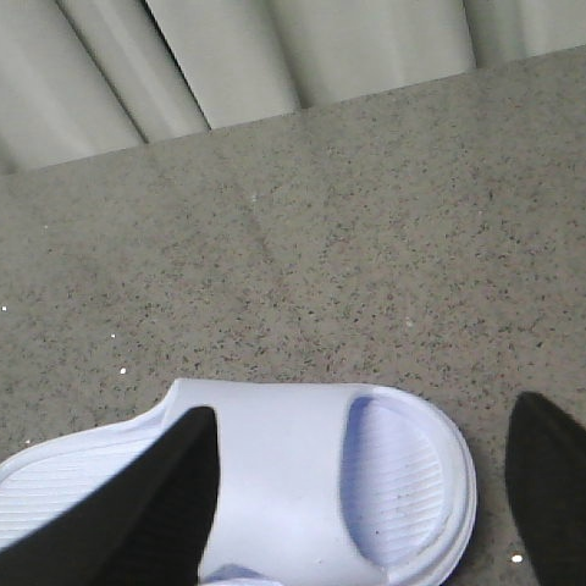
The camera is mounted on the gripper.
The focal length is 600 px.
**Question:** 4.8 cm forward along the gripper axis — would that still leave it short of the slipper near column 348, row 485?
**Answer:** yes

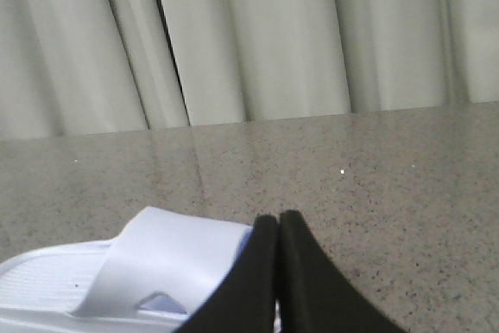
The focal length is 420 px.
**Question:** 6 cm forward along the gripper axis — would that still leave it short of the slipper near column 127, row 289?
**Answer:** yes

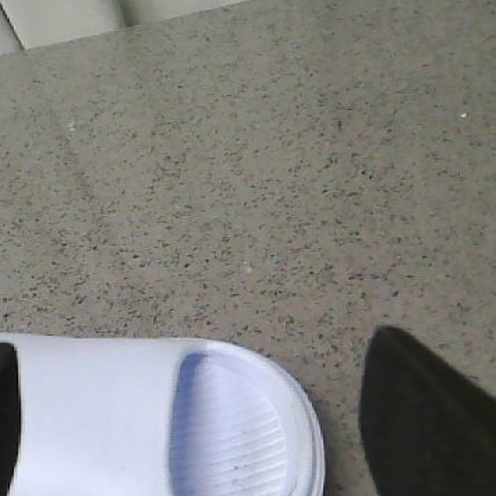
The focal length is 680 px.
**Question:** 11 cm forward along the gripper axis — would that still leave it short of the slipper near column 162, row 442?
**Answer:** no

